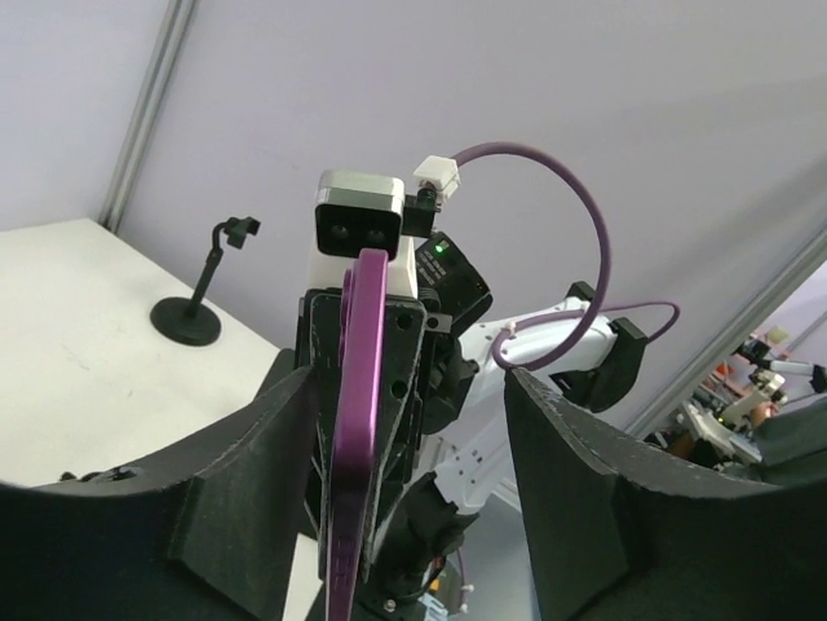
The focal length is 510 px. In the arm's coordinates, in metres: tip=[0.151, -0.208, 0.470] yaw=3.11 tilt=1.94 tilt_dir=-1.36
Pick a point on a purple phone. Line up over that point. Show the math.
Purple phone: pixel (366, 281)
Going straight down, the gripper lands: below the picture
Offset right in the picture ≈ -0.027 m
Offset up in the picture ≈ -0.011 m, after correcting for the viewing angle (in raw pixels, the point is above the landing spot)
Picture right, in the arm's axes = (cos(yaw), sin(yaw)) = (cos(3.11), sin(3.11)) = (-1.000, 0.032)
Picture up, in the arm's axes = (-sin(yaw), cos(yaw)) = (-0.032, -1.000)
Move = offset right · picture right + offset up · picture up = -0.027 · (-1.000, 0.032) + (-0.011) · (-0.032, -1.000) = (0.027, 0.010) m
Goal = tip + move = (0.151, -0.208) + (0.027, 0.010) = (0.178, -0.198) m
Length of the move = √(0.027² + 0.010²) = 0.029 m
Already lined up (within 0.02 m)? 0.029 ≥ 0.02, so no
